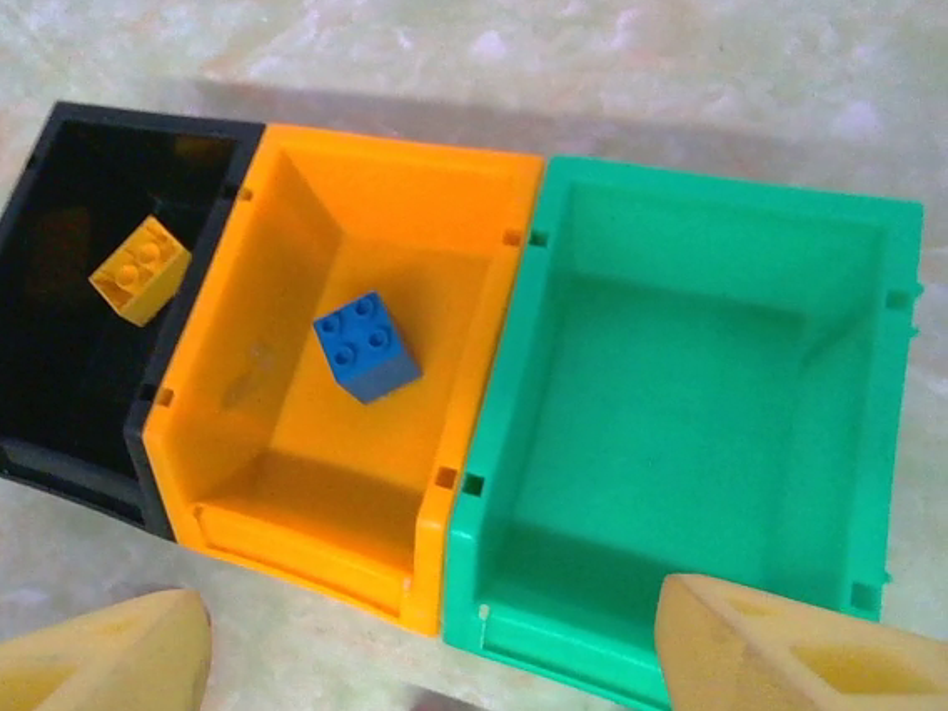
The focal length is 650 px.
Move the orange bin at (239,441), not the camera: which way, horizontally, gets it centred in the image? right
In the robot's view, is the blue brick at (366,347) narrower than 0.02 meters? no
